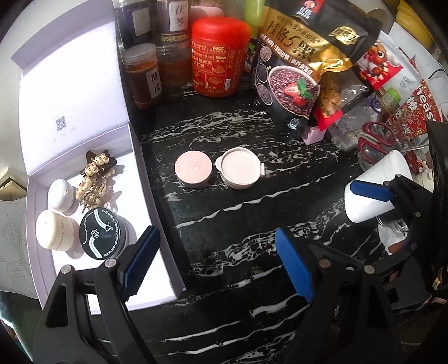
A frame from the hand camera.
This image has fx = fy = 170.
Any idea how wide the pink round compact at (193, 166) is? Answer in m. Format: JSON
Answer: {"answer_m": 0.050}
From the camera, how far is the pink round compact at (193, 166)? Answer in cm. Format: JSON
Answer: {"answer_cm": 22.9}
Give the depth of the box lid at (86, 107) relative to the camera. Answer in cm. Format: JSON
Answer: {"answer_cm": 17.6}
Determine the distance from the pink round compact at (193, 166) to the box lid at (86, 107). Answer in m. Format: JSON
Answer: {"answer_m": 0.185}
